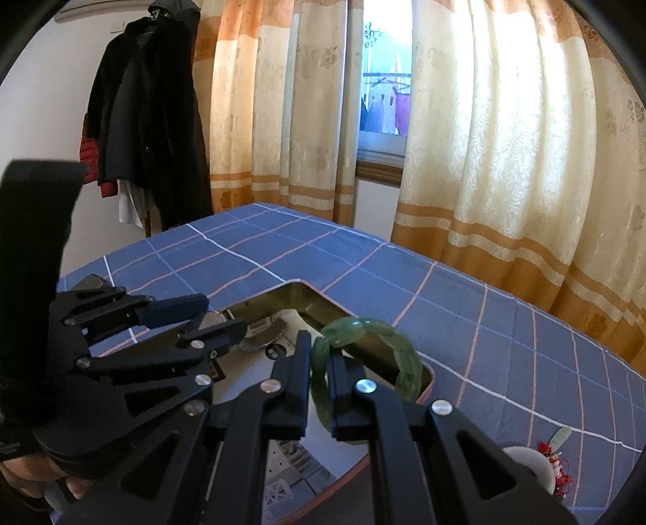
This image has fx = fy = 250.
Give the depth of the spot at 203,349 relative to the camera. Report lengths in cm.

11.2 cm

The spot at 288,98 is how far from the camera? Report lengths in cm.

64.9 cm

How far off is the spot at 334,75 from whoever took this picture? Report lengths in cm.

53.6 cm

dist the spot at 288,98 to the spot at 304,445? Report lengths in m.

0.860 m

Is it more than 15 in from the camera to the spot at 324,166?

Yes

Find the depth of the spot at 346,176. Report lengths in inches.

29.3 in

